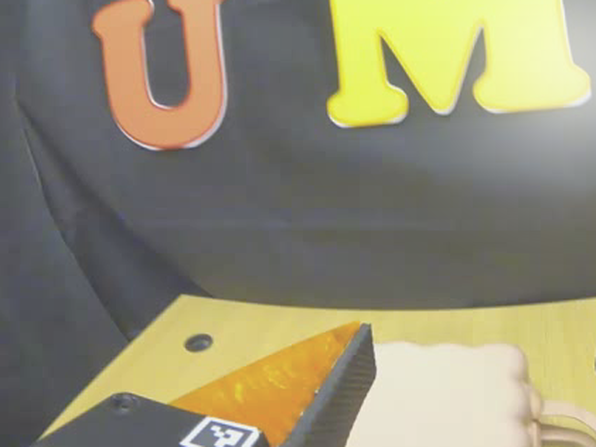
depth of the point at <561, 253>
Close to 21.5 inches.
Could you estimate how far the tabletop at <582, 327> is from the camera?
21.3 inches from the camera.
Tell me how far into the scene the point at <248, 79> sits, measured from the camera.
Roughly 24.9 inches from the viewpoint.
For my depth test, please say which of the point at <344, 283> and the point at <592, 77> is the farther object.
The more distant is the point at <344, 283>.
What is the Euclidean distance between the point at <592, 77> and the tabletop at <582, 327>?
Roughly 15.8 inches.
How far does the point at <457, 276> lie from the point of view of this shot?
Depth: 24.8 inches.
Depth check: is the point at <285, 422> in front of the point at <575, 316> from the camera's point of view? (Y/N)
Y.
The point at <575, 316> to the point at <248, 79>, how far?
They're about 24.3 inches apart.
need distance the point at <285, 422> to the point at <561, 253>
About 22.5 inches, straight-line.
